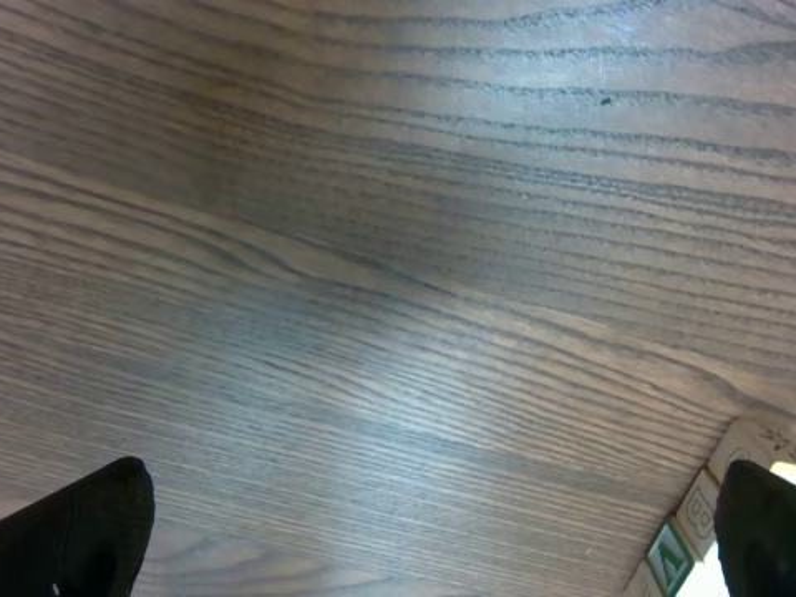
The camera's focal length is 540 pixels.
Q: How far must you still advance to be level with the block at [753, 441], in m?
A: About 0.110m
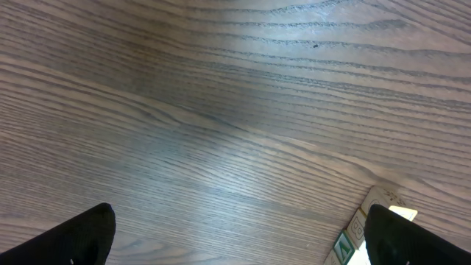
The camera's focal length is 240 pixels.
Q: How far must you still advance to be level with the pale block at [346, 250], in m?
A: About 0.100m
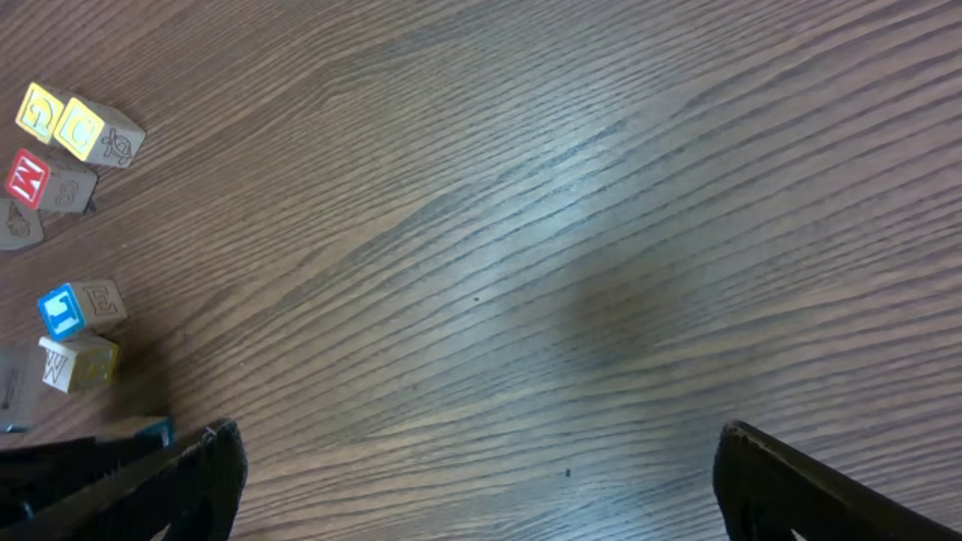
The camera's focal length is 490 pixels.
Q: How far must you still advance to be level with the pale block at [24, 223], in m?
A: About 0.245m
